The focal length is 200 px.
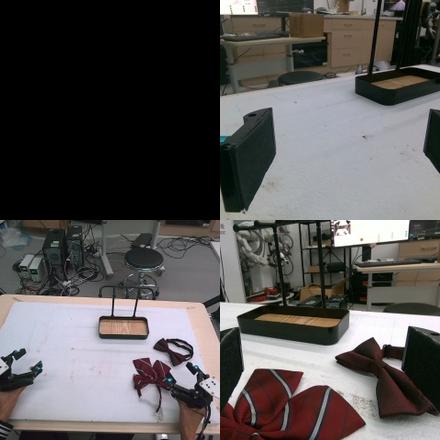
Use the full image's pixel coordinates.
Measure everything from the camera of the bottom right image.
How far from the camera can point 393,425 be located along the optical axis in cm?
16.6

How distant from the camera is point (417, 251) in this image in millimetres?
2312

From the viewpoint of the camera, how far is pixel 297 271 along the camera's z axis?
342.3 cm

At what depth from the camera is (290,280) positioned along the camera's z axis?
138.70 inches

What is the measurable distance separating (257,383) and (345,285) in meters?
2.825

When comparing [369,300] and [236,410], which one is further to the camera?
[369,300]

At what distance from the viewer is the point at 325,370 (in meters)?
0.241

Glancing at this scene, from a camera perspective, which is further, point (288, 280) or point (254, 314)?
point (288, 280)

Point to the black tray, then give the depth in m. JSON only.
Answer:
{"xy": [292, 330], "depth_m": 0.314}

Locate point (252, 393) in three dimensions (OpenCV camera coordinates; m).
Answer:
(-0.076, 0.063, 0.188)

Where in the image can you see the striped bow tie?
(291, 406)

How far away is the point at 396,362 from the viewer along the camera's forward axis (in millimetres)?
255

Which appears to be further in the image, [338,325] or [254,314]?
[254,314]

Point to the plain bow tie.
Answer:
(384, 375)

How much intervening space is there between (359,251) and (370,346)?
123.33 inches

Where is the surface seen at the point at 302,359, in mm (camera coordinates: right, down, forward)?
(-38, 40, 264)

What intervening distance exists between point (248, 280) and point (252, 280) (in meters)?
0.059

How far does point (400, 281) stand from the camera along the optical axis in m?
2.172

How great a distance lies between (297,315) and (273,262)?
281.1 centimetres

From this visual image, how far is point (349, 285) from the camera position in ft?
9.300
